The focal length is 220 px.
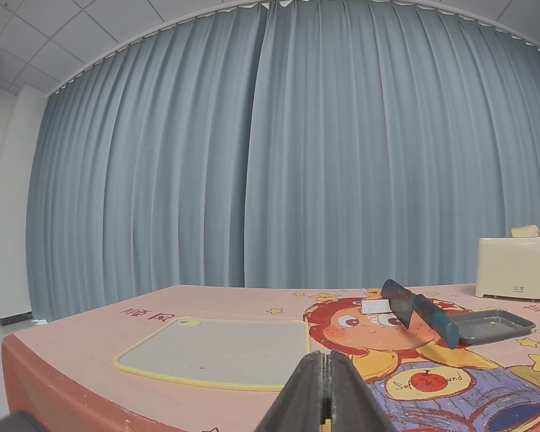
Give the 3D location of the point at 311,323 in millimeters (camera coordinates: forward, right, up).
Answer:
(362, 69, -193)

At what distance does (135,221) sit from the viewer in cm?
146.2

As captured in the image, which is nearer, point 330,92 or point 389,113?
point 389,113

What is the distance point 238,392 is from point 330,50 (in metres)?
1.758

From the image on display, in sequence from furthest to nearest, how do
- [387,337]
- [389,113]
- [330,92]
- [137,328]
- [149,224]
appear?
[149,224], [330,92], [389,113], [137,328], [387,337]

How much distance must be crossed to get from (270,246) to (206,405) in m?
1.047

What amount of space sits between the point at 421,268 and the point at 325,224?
592 mm

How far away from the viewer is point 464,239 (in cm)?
95.6

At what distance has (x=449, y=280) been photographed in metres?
0.953

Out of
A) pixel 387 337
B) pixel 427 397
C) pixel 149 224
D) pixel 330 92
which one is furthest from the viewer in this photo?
pixel 149 224

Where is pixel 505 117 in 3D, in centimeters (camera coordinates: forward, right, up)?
(92.4, 155.3, 77.0)

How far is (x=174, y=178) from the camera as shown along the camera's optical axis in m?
1.409

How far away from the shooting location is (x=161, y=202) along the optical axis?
1.423m

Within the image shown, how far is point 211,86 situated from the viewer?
1.420 meters

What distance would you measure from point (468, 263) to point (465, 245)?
0.110 metres

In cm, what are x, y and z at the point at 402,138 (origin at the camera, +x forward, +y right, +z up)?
(113.4, 76.1, 48.7)

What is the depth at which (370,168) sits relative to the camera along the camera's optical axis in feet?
3.699

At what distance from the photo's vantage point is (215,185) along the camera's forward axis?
130.9cm

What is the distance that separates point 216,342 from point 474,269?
4.622 feet

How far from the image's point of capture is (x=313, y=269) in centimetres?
114.7

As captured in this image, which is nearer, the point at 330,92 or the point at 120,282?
the point at 330,92

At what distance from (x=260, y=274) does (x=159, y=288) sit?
2.346ft

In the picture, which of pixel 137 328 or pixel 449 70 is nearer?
pixel 137 328
